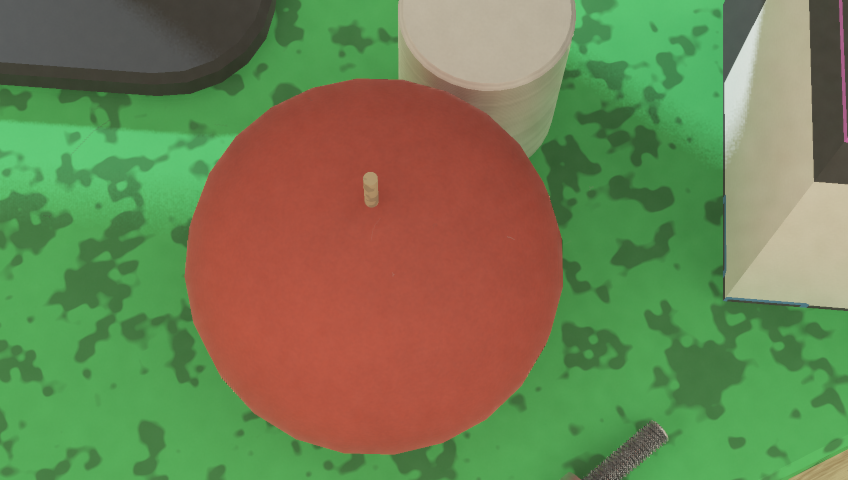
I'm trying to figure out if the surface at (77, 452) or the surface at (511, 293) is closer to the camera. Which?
That's the surface at (511, 293).
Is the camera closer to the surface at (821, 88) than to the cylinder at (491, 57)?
Yes
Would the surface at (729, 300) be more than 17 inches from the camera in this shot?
No
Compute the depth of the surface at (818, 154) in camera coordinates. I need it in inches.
The depth is 9.1 inches.
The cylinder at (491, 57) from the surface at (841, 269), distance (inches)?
roughly 3.4 inches
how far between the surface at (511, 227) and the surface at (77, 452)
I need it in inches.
~4.5 inches
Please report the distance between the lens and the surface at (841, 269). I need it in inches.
Approximately 10.8 inches.
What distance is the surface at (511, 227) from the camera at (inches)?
9.4 inches, roughly.
